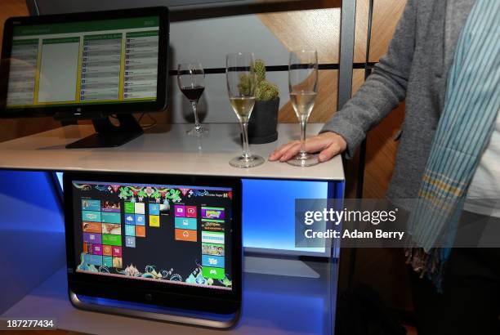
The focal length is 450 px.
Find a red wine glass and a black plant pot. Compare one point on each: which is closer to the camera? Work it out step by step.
Red wine glass: at (193, 90), depth ≈ 123.2 cm
Black plant pot: at (264, 122), depth ≈ 109.6 cm
Comparison: 109.6 < 123.2
Closer: black plant pot
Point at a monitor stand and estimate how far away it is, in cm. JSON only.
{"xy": [110, 133], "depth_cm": 123.3}
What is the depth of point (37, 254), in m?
1.216
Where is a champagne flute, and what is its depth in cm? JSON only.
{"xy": [242, 100], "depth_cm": 90.6}
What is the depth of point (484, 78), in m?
0.874
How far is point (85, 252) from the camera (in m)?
1.102
